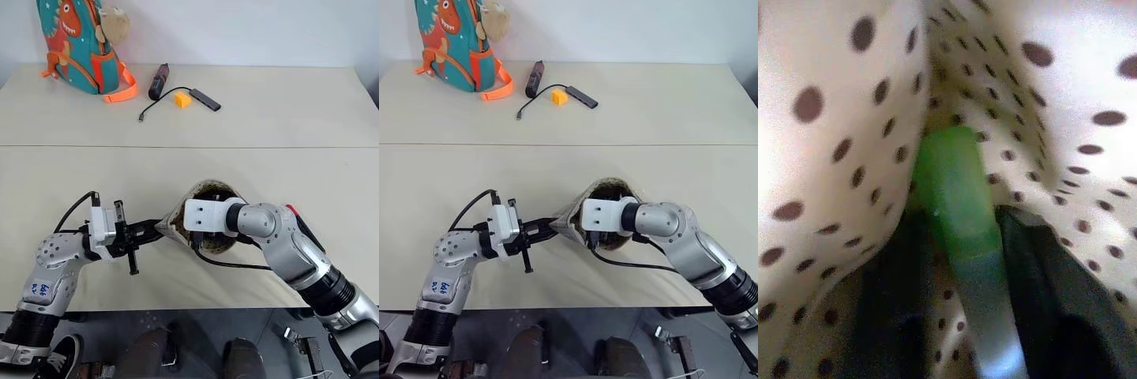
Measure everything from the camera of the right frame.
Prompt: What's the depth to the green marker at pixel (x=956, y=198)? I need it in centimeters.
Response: It's roughly 8.3 centimeters from the lens.

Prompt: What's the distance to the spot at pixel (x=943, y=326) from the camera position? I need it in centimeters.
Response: It's roughly 9.8 centimeters from the lens.

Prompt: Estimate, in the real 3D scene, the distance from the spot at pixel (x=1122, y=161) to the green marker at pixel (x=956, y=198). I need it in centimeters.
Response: Somewhere around 4.0 centimeters.

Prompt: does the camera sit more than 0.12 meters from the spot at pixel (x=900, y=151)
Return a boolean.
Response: false

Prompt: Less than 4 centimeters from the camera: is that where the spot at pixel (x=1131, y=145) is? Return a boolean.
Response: false

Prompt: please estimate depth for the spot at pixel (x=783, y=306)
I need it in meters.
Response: It's roughly 0.063 meters from the lens.

